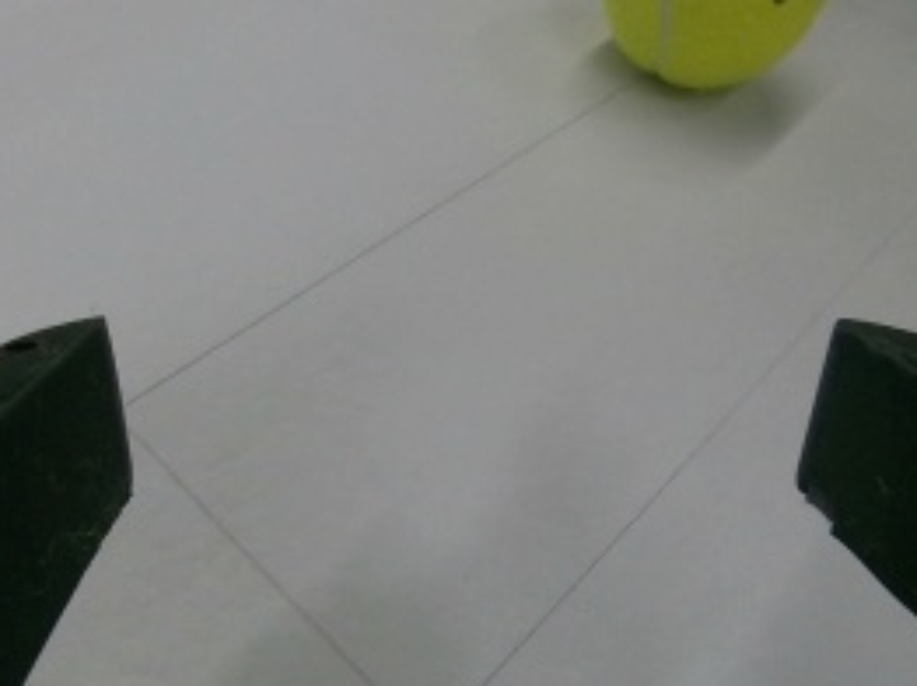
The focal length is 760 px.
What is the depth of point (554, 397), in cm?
16.7
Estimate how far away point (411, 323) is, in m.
0.177
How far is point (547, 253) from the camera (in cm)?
19.4
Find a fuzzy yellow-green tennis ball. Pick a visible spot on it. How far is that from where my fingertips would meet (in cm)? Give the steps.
Where the fingertips would meet: at (449, 387), depth ≈ 10.8 cm
Fuzzy yellow-green tennis ball: at (708, 43), depth ≈ 21.4 cm
Ahead = object depth - fingertip depth = 21.4 - 10.8 = 10.6 cm
Right of the fingertips ≈ 7.8 cm
Down from the fingertips ≈ -10.2 cm
Total distance = sqrt(ahead^2 + right^2 + down^2) = sqrt(10.6^2 + 7.8^2 + (-10.2)^2) = 16.7 cm
